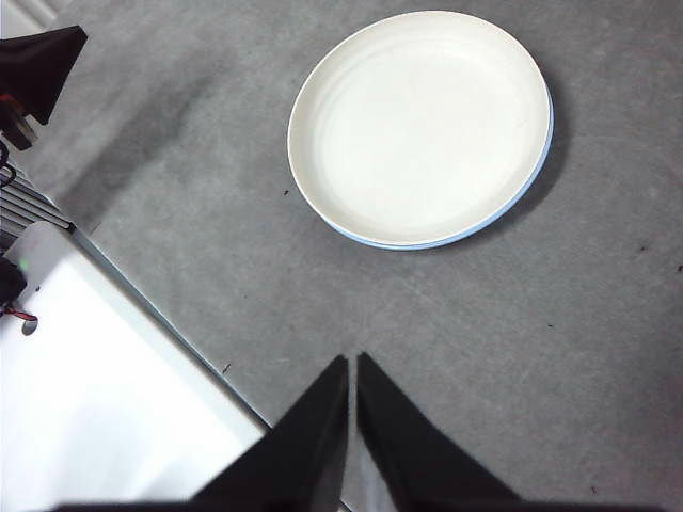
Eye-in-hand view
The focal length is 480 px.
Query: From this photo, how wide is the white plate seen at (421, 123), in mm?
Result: The white plate seen at (421, 123): about 202 millimetres.
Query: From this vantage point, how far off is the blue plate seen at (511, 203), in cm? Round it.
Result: 33 centimetres or so.
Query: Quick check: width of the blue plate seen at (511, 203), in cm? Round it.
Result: Around 20 centimetres across.
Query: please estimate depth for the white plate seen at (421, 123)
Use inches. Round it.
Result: About 16 inches.
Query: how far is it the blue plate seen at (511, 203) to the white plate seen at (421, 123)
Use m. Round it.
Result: I'd say 0.11 metres.
